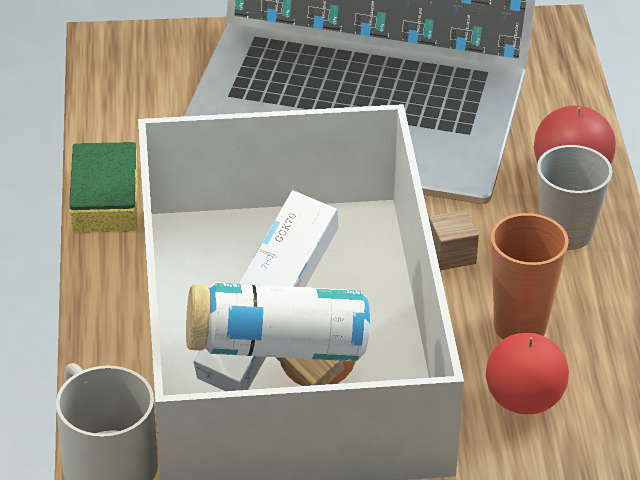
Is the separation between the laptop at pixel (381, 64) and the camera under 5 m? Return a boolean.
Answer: true
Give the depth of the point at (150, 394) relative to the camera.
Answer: 1.76 m
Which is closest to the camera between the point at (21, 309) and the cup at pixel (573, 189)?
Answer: the cup at pixel (573, 189)
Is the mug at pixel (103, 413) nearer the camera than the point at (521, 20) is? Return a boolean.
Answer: true
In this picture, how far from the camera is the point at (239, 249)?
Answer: 2.02 m
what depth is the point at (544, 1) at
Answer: 3.84 m
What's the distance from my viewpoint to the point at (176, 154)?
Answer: 2.01 m
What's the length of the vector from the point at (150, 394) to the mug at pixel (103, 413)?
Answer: 0.08 m
